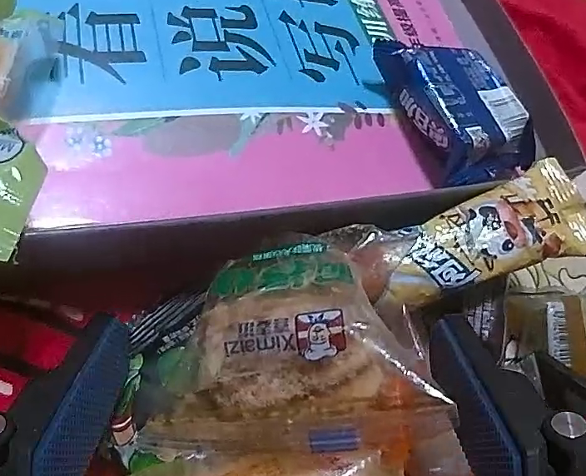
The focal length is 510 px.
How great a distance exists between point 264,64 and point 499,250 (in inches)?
4.42

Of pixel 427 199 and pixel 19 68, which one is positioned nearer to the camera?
pixel 19 68

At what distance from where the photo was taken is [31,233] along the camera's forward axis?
4.06 inches

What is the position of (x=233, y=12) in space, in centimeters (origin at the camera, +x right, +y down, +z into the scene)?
(-2.5, -9.3, 19.8)

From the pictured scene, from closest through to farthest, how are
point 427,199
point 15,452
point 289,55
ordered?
1. point 15,452
2. point 427,199
3. point 289,55

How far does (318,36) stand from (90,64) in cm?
10.1

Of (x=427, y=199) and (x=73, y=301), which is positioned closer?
(x=73, y=301)

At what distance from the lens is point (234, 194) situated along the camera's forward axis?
0.543 ft

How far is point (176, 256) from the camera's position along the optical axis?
0.133 m

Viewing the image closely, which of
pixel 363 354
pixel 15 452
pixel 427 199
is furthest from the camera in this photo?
pixel 427 199

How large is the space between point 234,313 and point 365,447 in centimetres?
4.2

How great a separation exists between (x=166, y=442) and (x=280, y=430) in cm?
2.9

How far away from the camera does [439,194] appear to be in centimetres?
15.9

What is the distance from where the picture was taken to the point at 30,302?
0.407 feet

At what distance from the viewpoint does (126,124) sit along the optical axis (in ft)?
0.522

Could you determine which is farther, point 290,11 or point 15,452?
point 290,11

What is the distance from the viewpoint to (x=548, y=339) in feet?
0.549

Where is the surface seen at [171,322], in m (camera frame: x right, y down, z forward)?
(-0.031, 0.022, 0.131)

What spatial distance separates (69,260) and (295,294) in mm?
55

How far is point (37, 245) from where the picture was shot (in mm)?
106

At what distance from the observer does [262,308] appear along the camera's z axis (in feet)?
0.362

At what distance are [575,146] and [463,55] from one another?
0.070m

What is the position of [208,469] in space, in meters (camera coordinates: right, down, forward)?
(-0.018, 0.052, 0.106)
